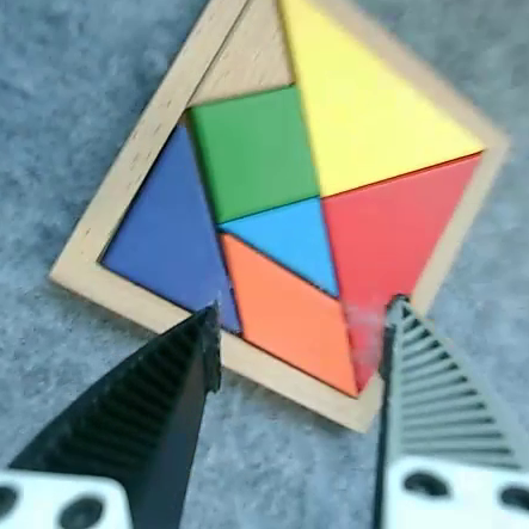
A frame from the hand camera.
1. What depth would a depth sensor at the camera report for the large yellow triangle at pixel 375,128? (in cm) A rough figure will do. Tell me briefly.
18 cm from the camera.
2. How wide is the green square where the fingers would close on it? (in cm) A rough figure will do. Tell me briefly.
Probably around 4 cm.
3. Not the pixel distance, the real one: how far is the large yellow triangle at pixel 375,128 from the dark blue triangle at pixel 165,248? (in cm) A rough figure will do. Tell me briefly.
8 cm
